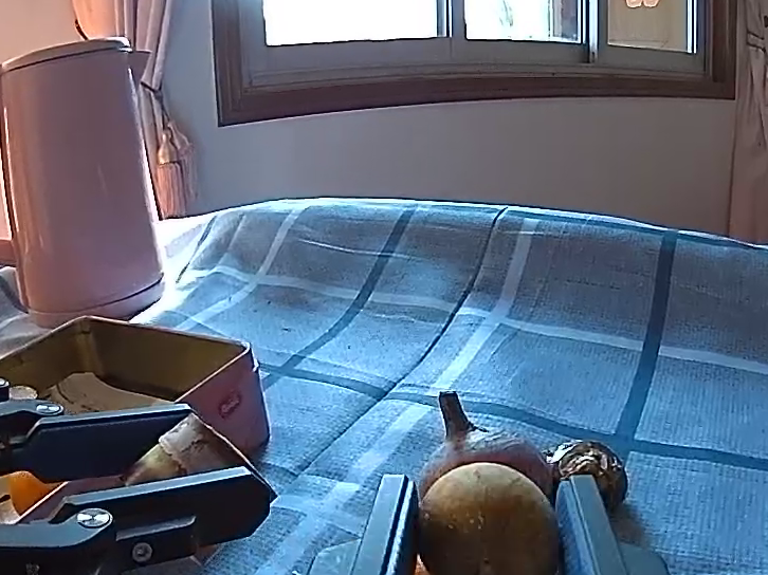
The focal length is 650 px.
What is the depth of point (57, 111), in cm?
41.0
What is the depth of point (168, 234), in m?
0.61
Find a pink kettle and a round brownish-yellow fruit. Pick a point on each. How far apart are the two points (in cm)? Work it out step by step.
Pink kettle: pixel (83, 249), depth ≈ 45.0 cm
Round brownish-yellow fruit: pixel (488, 525), depth ≈ 10.7 cm
Difference across the image ≈ 33.5 cm
Depth difference = 45.0 − 10.7 = 34.3 cm
Total distance = √(difference across the image² + depth difference²) = √(33.5² + 34.3²) = 47.9 cm
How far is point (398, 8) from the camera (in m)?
1.44
